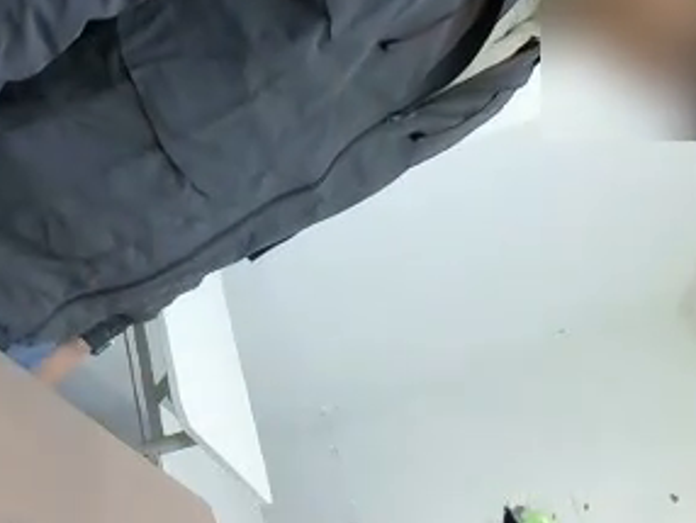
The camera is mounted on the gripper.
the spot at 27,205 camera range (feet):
2
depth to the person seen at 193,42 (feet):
2
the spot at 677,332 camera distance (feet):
12
